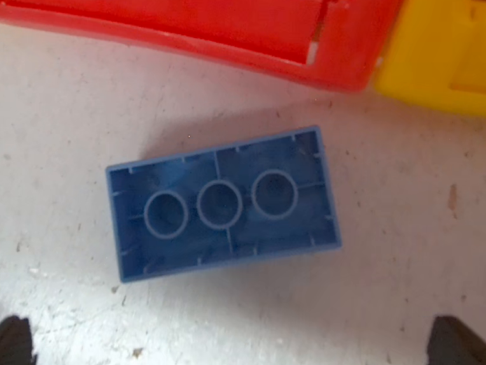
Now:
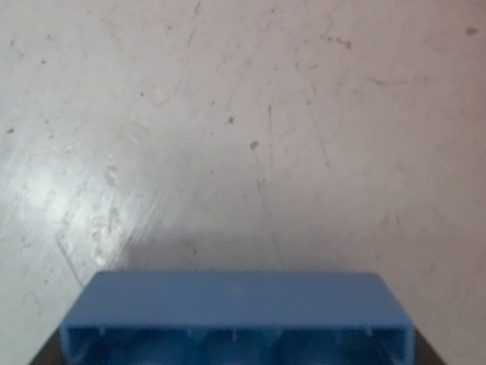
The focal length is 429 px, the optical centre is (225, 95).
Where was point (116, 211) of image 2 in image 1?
out of view
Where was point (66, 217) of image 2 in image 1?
out of view
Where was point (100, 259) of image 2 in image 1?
out of view
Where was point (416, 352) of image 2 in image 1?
on the gripper
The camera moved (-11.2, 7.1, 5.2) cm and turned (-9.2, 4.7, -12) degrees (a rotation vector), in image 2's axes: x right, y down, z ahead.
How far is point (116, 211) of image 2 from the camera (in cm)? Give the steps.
Same point in image 1: out of view, so can't triangulate
Depth by eye ~ 10.4 cm
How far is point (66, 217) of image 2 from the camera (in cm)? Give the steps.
Same point in image 1: out of view, so can't triangulate
Depth by eye ~ 10.4 cm
